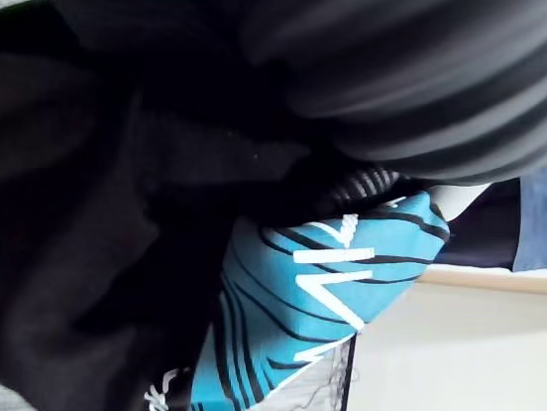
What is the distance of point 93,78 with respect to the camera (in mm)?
74

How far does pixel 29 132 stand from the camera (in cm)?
7.1

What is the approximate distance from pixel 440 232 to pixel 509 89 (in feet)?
0.12

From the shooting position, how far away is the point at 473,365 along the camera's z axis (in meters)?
1.83

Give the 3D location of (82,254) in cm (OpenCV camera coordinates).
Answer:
(-4.4, 1.1, 6.9)

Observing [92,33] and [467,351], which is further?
[467,351]

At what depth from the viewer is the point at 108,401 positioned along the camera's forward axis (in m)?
0.09

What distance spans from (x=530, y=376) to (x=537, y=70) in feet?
7.61

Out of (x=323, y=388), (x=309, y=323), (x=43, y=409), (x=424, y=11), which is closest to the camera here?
(x=424, y=11)

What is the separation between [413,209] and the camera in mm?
68

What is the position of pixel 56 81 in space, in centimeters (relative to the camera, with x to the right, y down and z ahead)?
(-5.1, -2.9, 7.3)

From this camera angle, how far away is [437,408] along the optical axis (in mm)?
1850

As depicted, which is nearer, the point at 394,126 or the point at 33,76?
the point at 394,126

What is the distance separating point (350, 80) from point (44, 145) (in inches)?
2.79

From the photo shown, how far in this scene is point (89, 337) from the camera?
93 millimetres

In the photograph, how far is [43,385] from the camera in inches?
3.51

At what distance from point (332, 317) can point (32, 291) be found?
65mm

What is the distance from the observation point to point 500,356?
1.75m

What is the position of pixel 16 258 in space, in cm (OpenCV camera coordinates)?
(-5.7, 1.2, 6.6)

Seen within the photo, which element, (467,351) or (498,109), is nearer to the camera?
(498,109)

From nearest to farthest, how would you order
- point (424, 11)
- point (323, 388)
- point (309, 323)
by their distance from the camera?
point (424, 11) → point (309, 323) → point (323, 388)

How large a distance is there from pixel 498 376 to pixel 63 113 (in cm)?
238.3

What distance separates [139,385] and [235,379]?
0.03 metres
